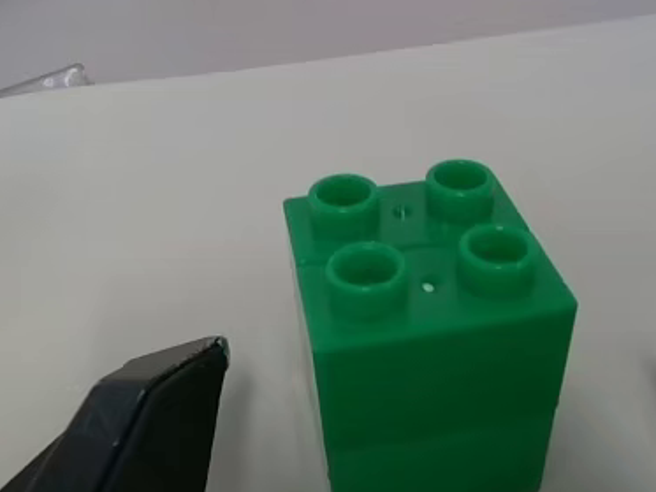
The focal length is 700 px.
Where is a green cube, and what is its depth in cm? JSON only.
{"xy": [437, 308], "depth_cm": 8.2}
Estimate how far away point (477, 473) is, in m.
0.098
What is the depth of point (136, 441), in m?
0.069
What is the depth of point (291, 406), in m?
0.117
